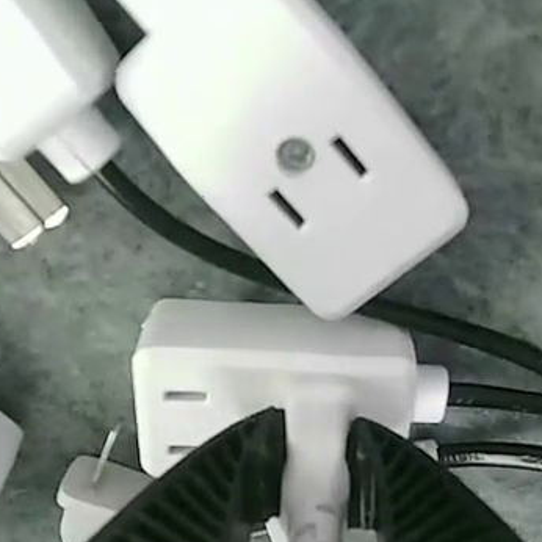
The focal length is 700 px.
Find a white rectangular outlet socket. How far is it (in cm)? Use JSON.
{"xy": [245, 104], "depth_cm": 11.2}
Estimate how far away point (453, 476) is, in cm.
11.3
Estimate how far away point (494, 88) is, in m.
0.125
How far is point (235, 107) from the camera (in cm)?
11.2
